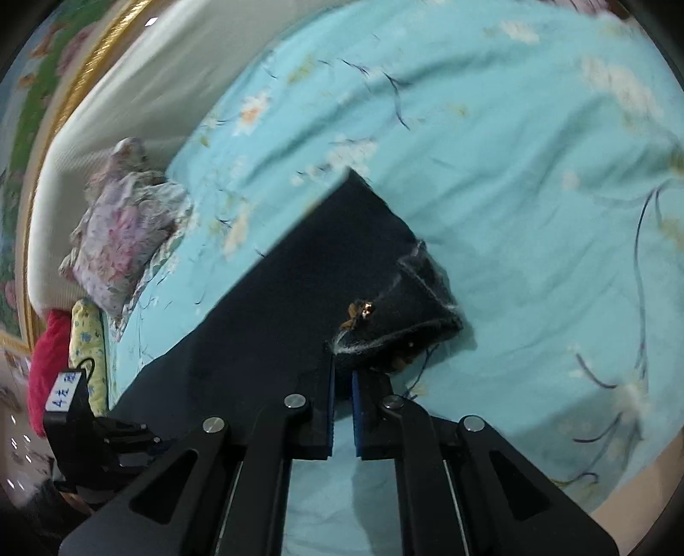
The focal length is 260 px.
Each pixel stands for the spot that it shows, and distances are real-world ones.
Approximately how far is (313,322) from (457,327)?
0.077 metres

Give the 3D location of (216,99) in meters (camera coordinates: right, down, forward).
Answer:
(-0.259, -0.382, 0.408)

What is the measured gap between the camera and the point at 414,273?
0.382ft

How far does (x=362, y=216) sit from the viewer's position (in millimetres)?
149

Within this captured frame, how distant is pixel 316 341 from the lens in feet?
0.471

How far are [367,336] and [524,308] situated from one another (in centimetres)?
7.5

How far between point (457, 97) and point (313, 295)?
0.186m

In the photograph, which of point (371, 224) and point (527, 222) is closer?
point (527, 222)

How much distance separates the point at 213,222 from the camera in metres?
0.326

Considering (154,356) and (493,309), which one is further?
(154,356)

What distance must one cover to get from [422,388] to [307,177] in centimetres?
19.7

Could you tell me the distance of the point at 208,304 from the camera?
0.276 metres

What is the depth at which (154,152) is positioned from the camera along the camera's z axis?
1.372 feet

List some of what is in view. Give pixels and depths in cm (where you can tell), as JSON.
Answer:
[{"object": "small brass-coloured button", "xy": [364, 308]}, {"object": "red cushion", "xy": [49, 364]}, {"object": "floral pillow", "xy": [124, 231], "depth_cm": 39.5}]

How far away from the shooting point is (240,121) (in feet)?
1.255

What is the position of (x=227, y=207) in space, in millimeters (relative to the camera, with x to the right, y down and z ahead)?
(-145, -96, 309)

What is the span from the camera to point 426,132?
0.163 m

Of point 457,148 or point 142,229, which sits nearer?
point 457,148
